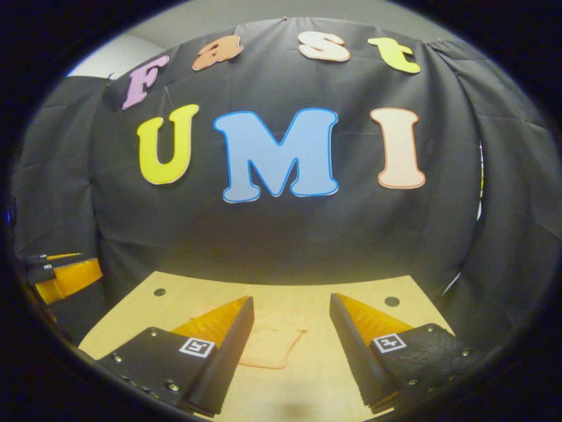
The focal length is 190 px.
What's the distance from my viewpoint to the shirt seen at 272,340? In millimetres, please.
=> 358 mm
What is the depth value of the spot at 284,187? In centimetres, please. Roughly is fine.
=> 56 cm
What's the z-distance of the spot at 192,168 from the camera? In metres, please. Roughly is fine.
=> 0.56 m
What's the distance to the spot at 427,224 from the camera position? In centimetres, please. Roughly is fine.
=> 52 cm
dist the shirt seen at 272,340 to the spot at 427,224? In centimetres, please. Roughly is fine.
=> 65 cm
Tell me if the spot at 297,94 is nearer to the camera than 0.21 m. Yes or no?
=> no
